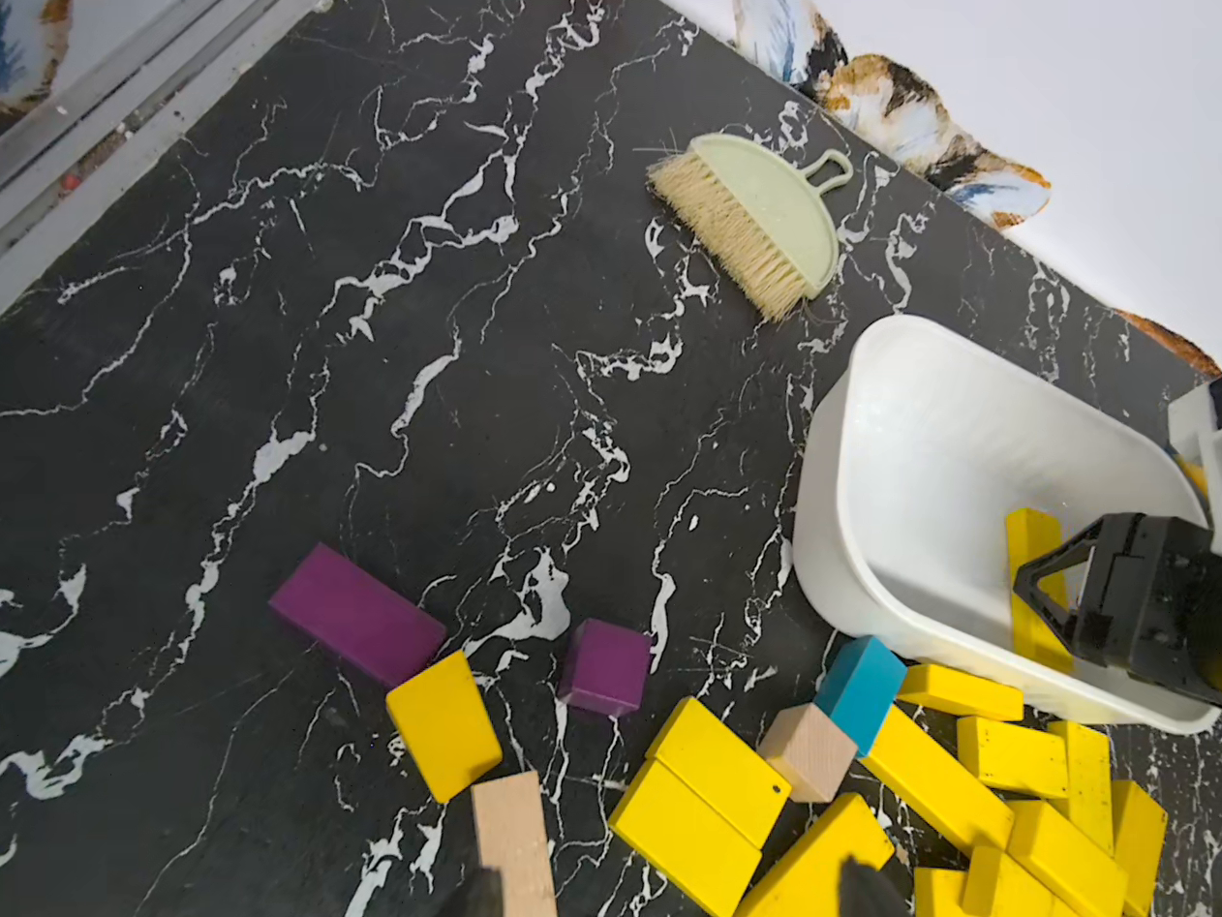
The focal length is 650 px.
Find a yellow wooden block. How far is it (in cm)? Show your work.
Position in the image: (905, 758)
Opposite edges: (878, 734), (1004, 845)
Span in pixels = √((1004 - 878)² + (845 - 734)²) = 168 px
Actual span ≈ 8.2 cm
Distance from the camera = focal length · actual span / span in pixels = 650 · 8.2 / 168 = 31.7 cm
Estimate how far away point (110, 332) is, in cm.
26.5
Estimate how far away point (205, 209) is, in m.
0.30
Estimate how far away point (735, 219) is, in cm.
40.3
